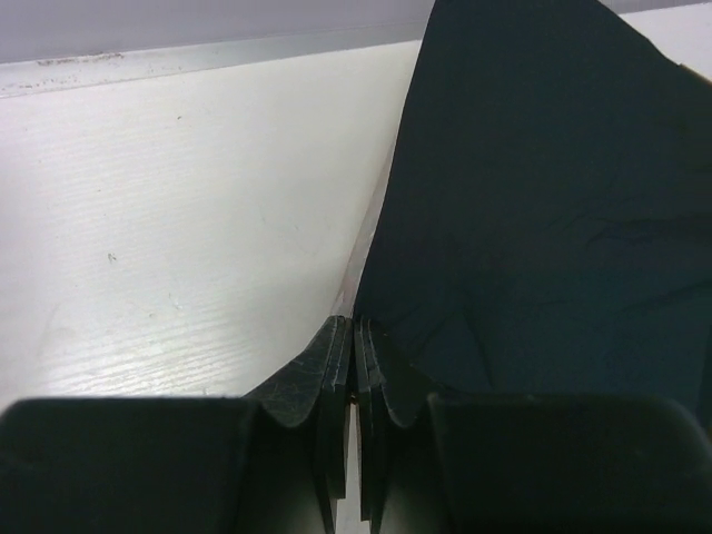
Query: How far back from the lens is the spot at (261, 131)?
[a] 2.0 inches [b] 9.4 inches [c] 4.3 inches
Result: [b]
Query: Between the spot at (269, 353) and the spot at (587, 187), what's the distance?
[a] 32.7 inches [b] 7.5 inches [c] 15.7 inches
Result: [b]
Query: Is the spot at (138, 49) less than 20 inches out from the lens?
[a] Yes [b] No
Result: [a]
